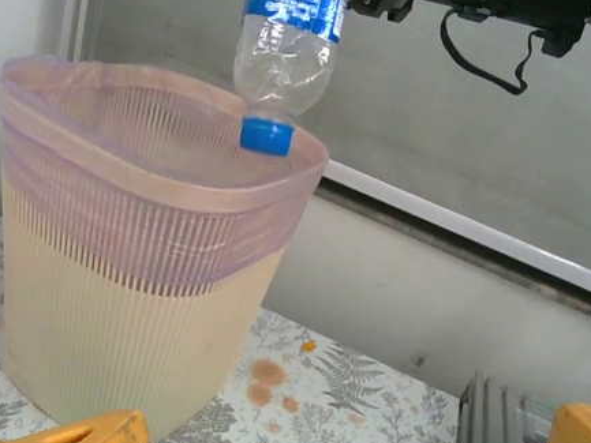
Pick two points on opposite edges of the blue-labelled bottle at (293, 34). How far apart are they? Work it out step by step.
True size ≈ 5.3 cm
Opposite edges: (244, 24), (336, 43)
Apparent size = √((336 − 244)² + (43 − 24)²) = 94 px
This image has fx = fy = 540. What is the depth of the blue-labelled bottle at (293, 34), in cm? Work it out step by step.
Distance = focal length × true size / apparent size = 540 × 5.3 / 94 = 30.4 cm
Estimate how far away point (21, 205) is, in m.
0.421
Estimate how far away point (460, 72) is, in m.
0.719
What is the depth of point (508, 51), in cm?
69.2
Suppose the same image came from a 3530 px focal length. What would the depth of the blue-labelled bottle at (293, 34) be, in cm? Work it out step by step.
Distance = focal length × true size / apparent size = 3530 × 5.3 / 94 = 199.0 cm
